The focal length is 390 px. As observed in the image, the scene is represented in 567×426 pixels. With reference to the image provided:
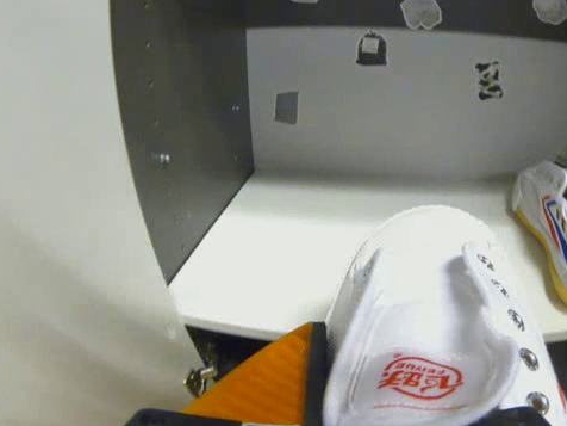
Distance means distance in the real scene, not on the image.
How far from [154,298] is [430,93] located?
376 mm

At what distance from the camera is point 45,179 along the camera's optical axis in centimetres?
14.7

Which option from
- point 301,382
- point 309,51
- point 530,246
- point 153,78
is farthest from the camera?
point 309,51

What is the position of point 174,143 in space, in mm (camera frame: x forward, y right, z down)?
(290, -88, -59)

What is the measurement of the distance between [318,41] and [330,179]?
19.6 cm

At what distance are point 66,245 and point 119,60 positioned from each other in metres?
0.12

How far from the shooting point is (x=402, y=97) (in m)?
0.41

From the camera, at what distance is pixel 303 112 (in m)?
0.45

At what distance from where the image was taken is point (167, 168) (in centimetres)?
28.4

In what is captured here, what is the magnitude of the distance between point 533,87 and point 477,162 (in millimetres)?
133

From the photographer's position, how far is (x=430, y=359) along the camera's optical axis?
11.3 cm

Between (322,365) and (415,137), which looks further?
(415,137)

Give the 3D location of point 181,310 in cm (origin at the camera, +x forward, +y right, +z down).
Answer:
(28.6, -8.1, 8.9)

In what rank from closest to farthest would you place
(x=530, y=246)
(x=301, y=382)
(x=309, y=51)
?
(x=301, y=382) < (x=530, y=246) < (x=309, y=51)

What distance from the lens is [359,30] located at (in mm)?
374

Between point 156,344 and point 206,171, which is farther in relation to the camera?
point 206,171

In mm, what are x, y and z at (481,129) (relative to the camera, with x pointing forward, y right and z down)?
(412, 244, -110)

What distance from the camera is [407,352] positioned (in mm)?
119

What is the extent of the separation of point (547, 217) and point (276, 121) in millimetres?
334

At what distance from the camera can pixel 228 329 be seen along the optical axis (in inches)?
10.91

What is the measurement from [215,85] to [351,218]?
209 mm

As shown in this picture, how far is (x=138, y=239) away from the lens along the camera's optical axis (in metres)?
0.23

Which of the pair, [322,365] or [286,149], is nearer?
[322,365]
